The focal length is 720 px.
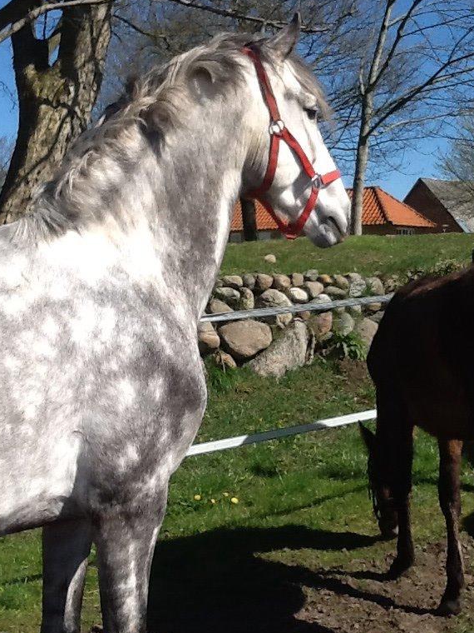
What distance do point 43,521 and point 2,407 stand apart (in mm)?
385

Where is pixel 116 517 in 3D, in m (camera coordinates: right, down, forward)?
(-0.35, 0.58, 2.09)

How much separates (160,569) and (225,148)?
304 centimetres

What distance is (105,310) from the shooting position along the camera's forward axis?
2087 millimetres

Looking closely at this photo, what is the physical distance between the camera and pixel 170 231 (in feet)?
7.70

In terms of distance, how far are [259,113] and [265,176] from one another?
0.22 meters

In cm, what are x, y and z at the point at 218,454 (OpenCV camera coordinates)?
(-17, 126, 666)

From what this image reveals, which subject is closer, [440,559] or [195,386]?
[195,386]

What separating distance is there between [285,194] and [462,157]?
30.8m

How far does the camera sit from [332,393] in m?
8.01

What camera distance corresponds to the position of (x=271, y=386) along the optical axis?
8.11 m

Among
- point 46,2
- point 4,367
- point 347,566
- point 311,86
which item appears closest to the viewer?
point 4,367

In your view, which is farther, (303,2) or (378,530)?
(303,2)

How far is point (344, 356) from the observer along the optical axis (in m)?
8.60

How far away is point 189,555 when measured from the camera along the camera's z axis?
4.75 metres

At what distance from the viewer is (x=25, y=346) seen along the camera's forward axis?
1.95 meters

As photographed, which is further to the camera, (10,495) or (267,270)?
(267,270)

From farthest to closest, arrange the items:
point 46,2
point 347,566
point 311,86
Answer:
point 46,2 → point 347,566 → point 311,86

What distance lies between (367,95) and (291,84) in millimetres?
19015

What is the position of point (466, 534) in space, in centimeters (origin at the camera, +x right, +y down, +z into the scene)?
(157, 149, 493)

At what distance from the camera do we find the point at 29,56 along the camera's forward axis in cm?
601

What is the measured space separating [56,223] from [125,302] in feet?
1.03

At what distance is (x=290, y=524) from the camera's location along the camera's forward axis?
207 inches
